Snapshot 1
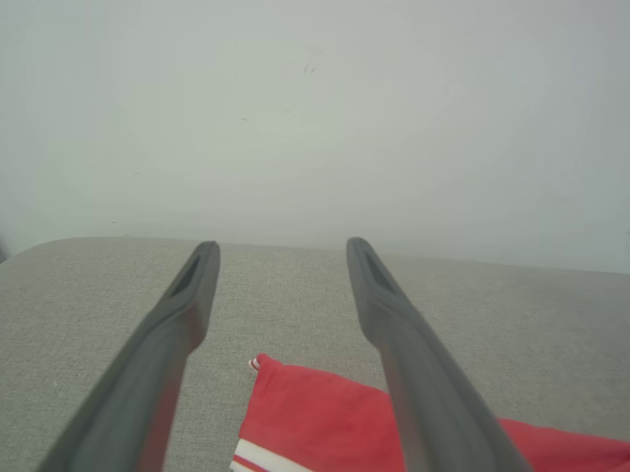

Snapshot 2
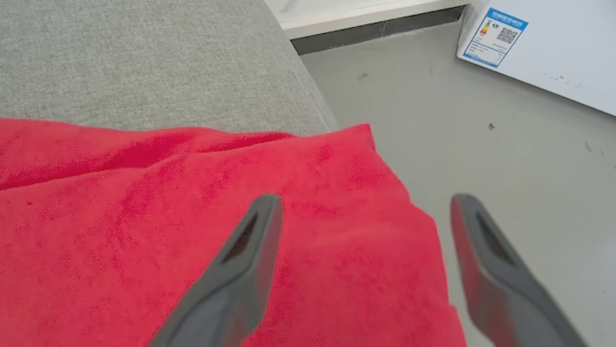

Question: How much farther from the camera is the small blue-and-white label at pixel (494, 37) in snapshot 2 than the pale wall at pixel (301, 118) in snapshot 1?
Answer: 0.165 m

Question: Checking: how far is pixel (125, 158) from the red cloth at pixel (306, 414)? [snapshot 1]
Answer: 0.576 m

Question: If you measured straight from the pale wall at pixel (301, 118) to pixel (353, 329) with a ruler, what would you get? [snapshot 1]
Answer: 0.391 m

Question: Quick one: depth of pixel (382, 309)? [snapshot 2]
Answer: 0.165 m

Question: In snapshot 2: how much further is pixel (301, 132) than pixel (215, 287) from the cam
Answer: 0.163 m

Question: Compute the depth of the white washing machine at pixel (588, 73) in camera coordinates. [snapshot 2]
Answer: 0.737 m

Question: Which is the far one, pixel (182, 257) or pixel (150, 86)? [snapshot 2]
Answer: pixel (150, 86)

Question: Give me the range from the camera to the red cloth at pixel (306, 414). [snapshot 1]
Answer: 0.238 m

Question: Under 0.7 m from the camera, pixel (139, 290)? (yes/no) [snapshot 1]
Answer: yes

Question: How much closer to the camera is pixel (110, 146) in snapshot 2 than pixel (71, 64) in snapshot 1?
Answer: 0.320 m

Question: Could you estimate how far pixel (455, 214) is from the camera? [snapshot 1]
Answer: 0.674 m

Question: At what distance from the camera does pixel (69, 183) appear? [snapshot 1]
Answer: 0.613 m

